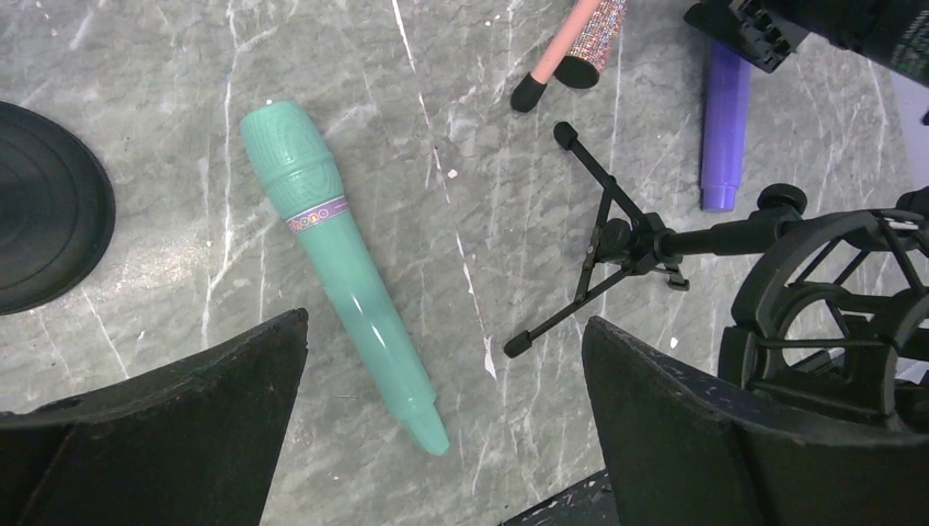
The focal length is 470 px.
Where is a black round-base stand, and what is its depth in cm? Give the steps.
Location: (44, 208)
Opposite edges: (57, 124), (57, 297)
Size in the image = 297 - 124 = 173 px
Actual size: about 9.1 cm
Distance from the camera = focal length * actual size / size in the image = 470 * 9.1 / 173 = 24.7 cm
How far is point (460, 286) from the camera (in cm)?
33.9
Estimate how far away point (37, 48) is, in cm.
25.3
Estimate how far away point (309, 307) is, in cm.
30.0
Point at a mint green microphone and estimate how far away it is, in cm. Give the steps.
Location: (342, 263)
Opposite edges: (265, 106), (439, 454)
Size in the image = sqrt((439 - 265)^2 + (454 - 106)^2) = 389 px
Actual size: about 23.2 cm
Distance from the camera = focal length * actual size / size in the image = 470 * 23.2 / 389 = 28.0 cm
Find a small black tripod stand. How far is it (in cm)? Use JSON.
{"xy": [624, 241], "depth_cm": 30.0}
